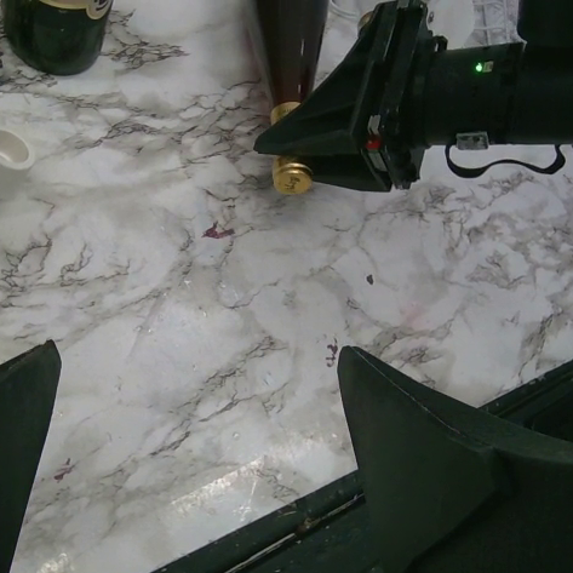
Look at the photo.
Does reaching the wine bottle located at (x=286, y=27) mean moving the hand left or right?
A: right
B: left

A: right

If the hand keeps moving straight where it points, how far until the fingertips are level with the wine bottle located at (x=286, y=27)?
A: 21.0 in
B: 12.4 in
C: 7.3 in
D: 35.8 in

B: 12.4 in

